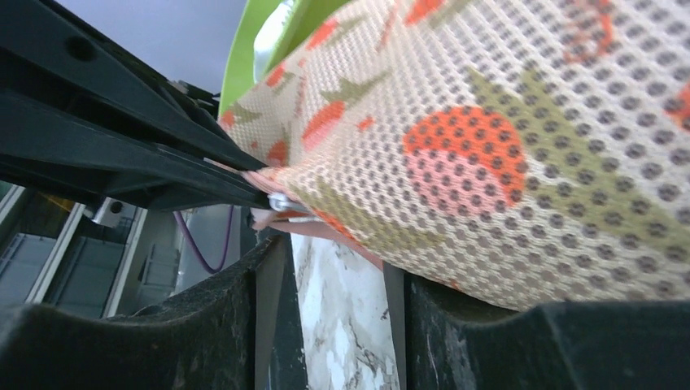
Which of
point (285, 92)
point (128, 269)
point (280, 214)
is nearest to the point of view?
point (280, 214)

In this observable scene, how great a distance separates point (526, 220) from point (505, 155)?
0.048 feet

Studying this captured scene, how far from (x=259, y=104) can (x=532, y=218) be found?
0.488ft

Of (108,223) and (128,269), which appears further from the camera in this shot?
(128,269)

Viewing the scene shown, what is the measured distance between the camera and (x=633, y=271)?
0.063 m

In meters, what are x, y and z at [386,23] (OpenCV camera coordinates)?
(0.015, -0.067, 0.134)

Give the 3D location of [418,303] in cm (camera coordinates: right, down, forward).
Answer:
(1.7, 2.5, 8.3)

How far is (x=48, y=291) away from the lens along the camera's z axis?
178.7 cm

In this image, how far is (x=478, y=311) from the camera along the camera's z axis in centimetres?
7.0

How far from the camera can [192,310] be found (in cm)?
7.0

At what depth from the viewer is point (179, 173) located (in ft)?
0.417

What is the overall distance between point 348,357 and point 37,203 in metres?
2.637

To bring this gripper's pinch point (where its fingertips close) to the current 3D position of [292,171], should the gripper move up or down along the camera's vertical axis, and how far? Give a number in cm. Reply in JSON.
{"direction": "up", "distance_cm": 2.7}

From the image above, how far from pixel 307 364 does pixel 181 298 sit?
0.193m

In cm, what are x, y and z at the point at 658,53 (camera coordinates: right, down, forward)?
(5.7, -2.6, 6.4)

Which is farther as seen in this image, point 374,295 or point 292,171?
point 374,295

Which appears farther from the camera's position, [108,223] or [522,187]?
[108,223]

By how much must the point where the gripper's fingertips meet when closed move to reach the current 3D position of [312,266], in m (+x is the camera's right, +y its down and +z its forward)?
(-0.022, 0.037, 0.133)

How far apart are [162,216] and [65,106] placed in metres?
2.767

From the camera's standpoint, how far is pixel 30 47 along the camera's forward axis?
11.4cm

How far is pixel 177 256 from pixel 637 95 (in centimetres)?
259.2

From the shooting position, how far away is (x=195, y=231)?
2.679ft

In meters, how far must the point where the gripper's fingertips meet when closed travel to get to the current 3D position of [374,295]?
0.072

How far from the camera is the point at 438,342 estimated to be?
0.207 feet

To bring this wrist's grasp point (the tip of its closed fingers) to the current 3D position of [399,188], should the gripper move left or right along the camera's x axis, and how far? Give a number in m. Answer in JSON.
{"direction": "right", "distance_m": 0.020}

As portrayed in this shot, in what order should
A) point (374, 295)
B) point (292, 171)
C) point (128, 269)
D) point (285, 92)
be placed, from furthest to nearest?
point (128, 269), point (374, 295), point (285, 92), point (292, 171)

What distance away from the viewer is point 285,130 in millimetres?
168
